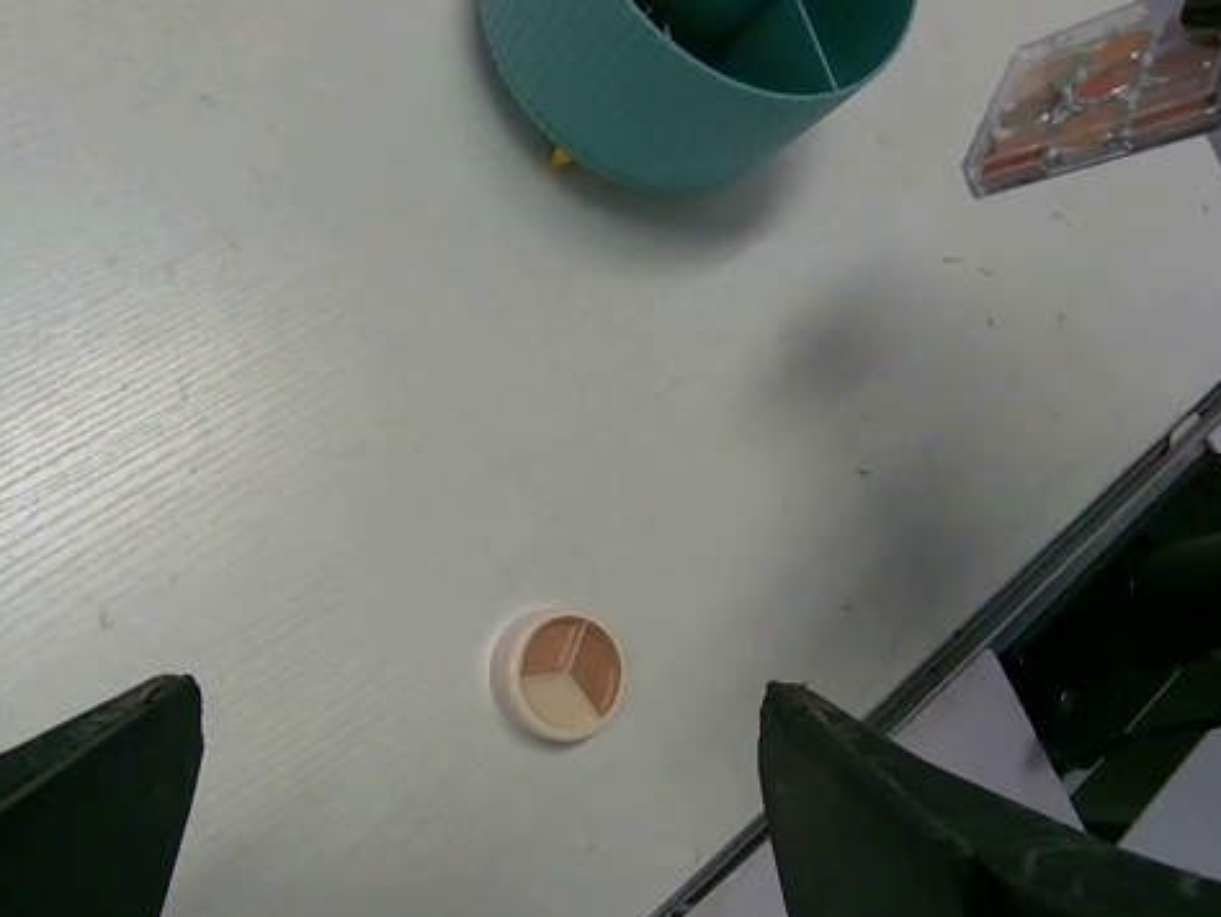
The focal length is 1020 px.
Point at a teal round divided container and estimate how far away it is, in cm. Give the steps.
Location: (653, 114)
Edge pixels: (503, 75), (871, 75)
Size in the image = 871 - 503 = 368 px
True size: about 13.4 cm
Distance from the camera = focal length * true size / size in the image = 1020 * 13.4 / 368 = 37.1 cm
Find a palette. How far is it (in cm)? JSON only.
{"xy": [1134, 81], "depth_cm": 28.3}
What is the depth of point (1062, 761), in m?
0.476
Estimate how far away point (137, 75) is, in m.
0.348
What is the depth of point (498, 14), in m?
0.365
